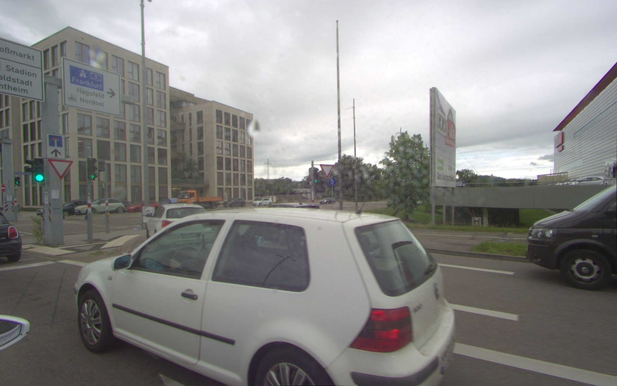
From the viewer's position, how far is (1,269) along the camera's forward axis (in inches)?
288

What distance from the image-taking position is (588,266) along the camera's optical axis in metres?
5.39

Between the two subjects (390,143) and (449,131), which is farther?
(390,143)

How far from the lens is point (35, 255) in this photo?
938 centimetres

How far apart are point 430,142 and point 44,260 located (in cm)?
1428

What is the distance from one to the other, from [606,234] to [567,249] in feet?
1.89

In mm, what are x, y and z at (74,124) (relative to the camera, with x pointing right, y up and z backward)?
(-35526, 10773, -47847)

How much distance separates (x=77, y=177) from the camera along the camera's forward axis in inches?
1898

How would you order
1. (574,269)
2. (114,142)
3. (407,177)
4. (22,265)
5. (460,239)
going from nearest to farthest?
(574,269) → (22,265) → (460,239) → (407,177) → (114,142)

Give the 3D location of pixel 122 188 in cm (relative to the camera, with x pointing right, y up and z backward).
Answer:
(-3222, 177, -5452)

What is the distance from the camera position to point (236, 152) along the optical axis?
3136 inches

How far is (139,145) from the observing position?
187 ft

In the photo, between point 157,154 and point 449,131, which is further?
point 157,154

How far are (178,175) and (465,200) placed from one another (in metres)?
63.4

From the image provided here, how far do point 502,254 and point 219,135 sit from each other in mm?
73125

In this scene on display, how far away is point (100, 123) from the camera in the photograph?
51.5 m

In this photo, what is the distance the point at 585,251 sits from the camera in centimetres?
544

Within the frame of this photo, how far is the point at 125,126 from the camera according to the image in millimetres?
57968

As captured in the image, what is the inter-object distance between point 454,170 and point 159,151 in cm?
5711

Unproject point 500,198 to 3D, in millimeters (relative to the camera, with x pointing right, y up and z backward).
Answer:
(12140, 23, -19980)

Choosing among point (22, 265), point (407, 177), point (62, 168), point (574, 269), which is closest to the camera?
point (574, 269)

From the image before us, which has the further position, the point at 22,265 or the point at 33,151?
the point at 33,151

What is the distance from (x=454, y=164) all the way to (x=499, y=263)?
10977 millimetres
